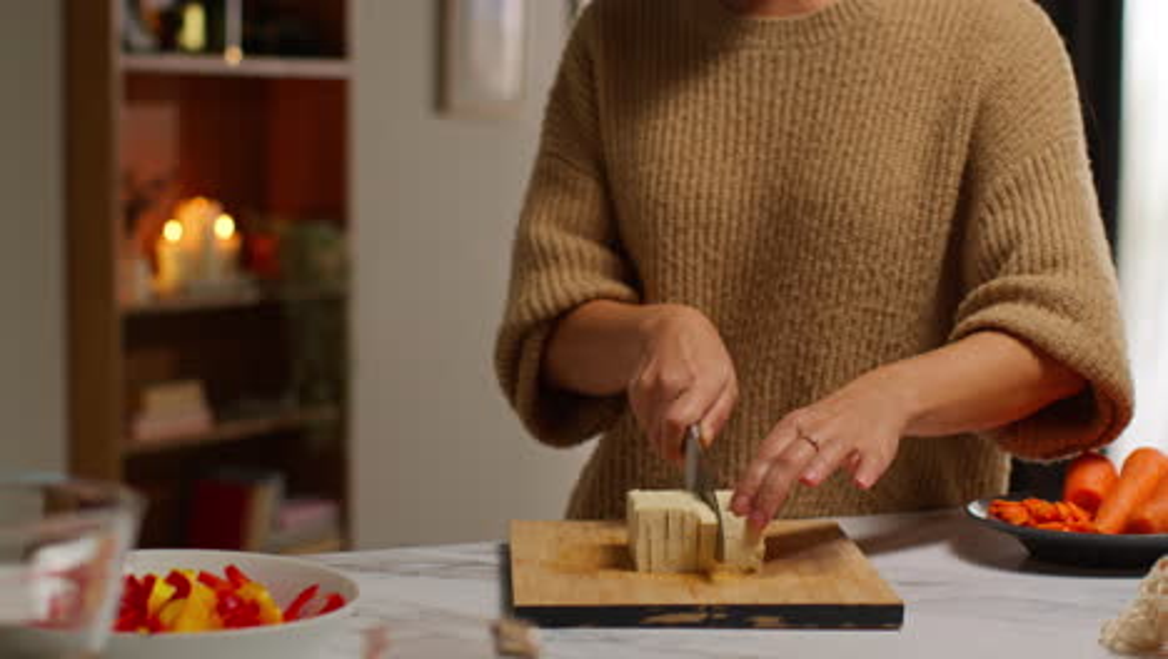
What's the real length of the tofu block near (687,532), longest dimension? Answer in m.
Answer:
0.10
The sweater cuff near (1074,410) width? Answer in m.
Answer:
0.14
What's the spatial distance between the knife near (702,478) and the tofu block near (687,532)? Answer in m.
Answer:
0.08
